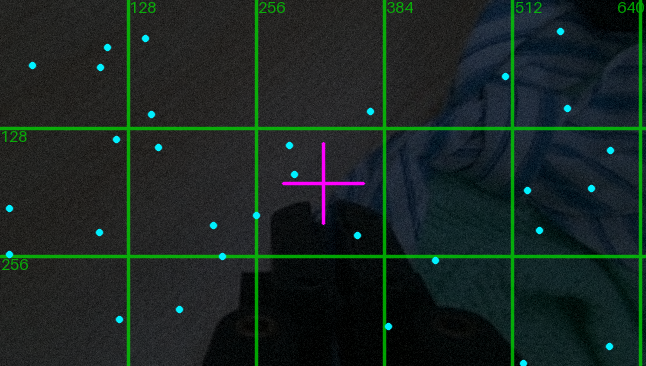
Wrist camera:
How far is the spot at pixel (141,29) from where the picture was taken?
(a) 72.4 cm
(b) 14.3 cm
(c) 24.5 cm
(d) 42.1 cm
b
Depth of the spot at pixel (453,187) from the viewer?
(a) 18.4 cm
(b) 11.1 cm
b
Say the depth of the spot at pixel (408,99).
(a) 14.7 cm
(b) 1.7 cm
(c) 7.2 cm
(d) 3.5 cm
a
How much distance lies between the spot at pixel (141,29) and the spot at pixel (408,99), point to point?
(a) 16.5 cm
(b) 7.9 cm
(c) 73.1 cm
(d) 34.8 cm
b
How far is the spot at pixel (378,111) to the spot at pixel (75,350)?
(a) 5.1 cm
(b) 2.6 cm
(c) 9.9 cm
c
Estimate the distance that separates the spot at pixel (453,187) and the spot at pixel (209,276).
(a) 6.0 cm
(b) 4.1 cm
a
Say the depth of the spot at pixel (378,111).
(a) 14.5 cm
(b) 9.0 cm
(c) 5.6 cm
a
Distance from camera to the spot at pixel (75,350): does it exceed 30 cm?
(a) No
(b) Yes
a
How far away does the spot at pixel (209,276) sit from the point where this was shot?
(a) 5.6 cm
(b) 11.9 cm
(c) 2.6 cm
b
